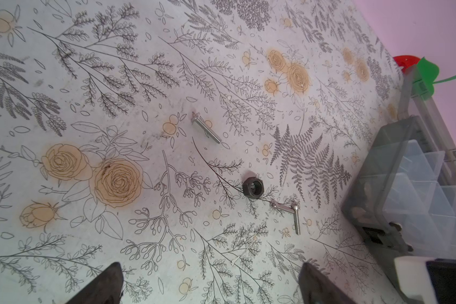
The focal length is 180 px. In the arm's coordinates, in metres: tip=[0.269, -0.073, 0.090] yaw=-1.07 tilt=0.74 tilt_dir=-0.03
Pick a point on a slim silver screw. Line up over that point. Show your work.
Slim silver screw: pixel (196, 119)
Where the gripper would land: (177, 237)
Error right in the image ≈ 0.014 m
Error up in the image ≈ 0.107 m
Image right, in the arm's axes = (cos(yaw), sin(yaw)) = (cos(-1.07), sin(-1.07)) = (0.480, -0.877)
Image up, in the arm's axes = (-sin(yaw), cos(yaw)) = (0.877, 0.480)
Move = error right × image right + error up × image up = 0.014 × (0.480, -0.877) + 0.107 × (0.877, 0.480) = (0.101, 0.039) m
Goal = tip + move = (0.269, -0.073) + (0.101, 0.039) = (0.370, -0.034) m
Length of the move = √(0.101² + 0.039²) = 0.108 m
Already lined up (within 0.02 m)? 0.108 ≥ 0.02, so no
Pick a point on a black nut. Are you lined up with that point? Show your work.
Black nut: pixel (252, 185)
Where the gripper would land: (177, 237)
Error right in the image ≈ 0.083 m
Error up in the image ≈ 0.047 m
Image right, in the arm's axes = (cos(yaw), sin(yaw)) = (cos(-1.07), sin(-1.07)) = (0.480, -0.877)
Image up, in the arm's axes = (-sin(yaw), cos(yaw)) = (0.877, 0.480)
Move = error right × image right + error up × image up = 0.083 × (0.480, -0.877) + 0.047 × (0.877, 0.480) = (0.081, -0.050) m
Goal = tip + move = (0.269, -0.073) + (0.081, -0.050) = (0.350, -0.123) m
Length of the move = √(0.081² + (-0.050)²) = 0.095 m
Lined up (within 0.02 m)? 0.095 ≥ 0.02, so no
